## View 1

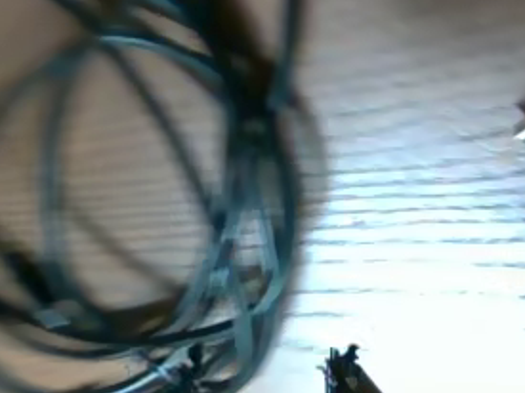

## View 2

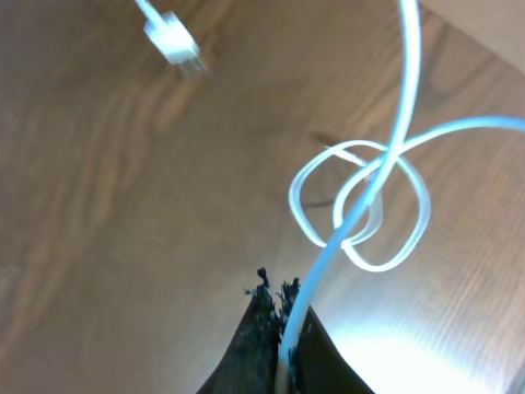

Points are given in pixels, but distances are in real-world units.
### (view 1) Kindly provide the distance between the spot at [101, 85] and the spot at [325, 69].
about 7.0cm

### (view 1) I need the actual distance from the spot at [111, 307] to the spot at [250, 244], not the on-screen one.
about 6.3cm

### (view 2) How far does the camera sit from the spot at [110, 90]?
about 36.7cm

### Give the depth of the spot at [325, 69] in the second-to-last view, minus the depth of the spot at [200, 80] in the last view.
-20.6cm

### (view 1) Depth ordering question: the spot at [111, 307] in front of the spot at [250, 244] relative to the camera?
no

